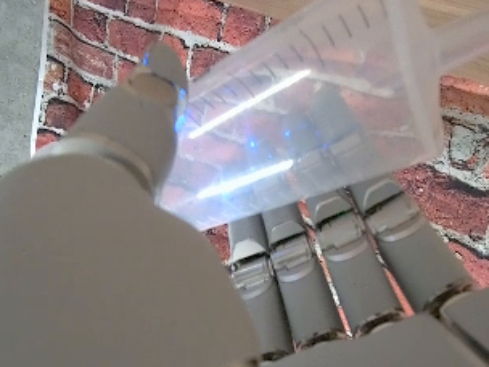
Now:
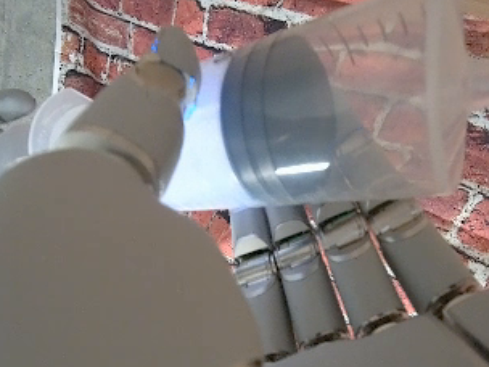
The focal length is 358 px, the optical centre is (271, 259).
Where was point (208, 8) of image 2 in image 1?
[192, 47]
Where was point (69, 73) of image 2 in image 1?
[52, 100]
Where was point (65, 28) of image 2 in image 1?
[49, 58]
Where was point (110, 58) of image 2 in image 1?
[94, 87]
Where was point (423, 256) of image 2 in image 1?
moved
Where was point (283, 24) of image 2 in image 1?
hidden
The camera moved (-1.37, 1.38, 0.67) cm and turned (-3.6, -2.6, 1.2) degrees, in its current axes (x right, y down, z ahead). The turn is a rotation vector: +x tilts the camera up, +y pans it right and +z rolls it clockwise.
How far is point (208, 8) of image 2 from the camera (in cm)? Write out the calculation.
In image 1: (192, 47)
Lens distortion: small, but non-square pixels can throw off triangulation
Depth by eye ≈ 69.2 cm
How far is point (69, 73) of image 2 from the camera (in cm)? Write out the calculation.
In image 1: (52, 100)
Lens distortion: small, but non-square pixels can throw off triangulation
Depth by eye ≈ 82.4 cm
